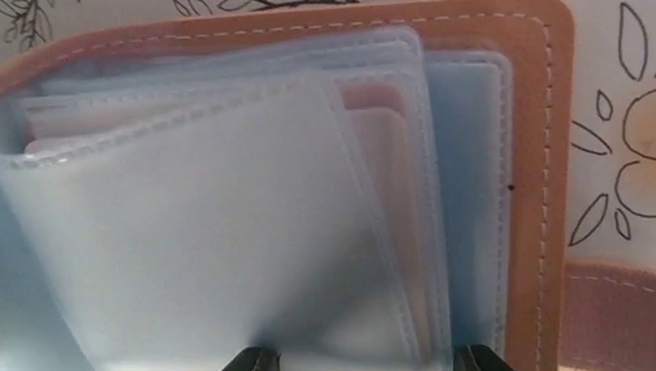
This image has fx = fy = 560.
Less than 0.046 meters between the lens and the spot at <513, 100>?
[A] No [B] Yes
A
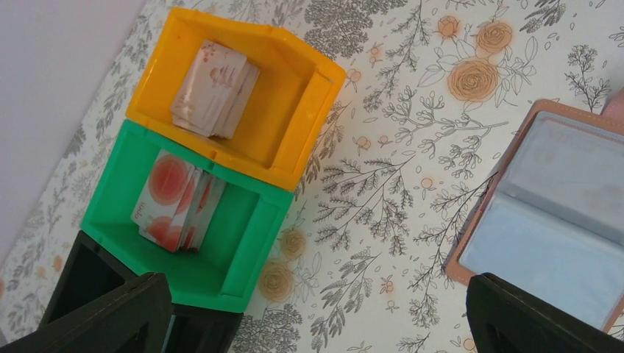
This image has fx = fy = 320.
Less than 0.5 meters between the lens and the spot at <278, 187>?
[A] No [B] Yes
B
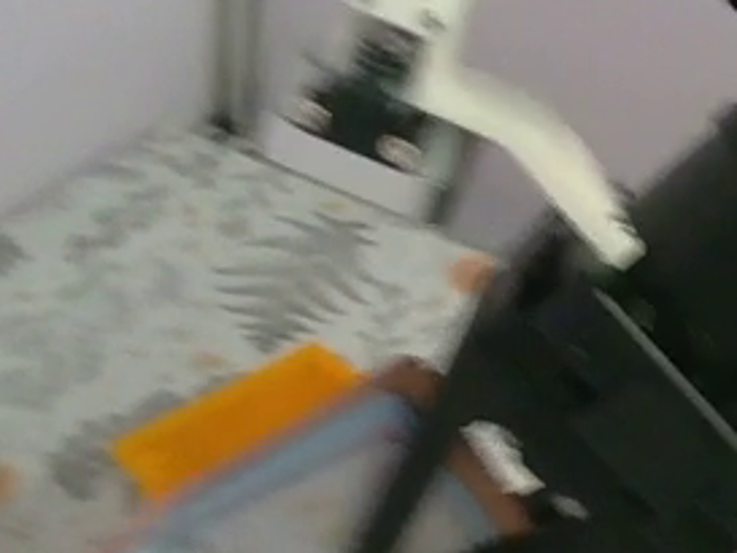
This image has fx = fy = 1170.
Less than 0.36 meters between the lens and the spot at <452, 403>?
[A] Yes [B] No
A
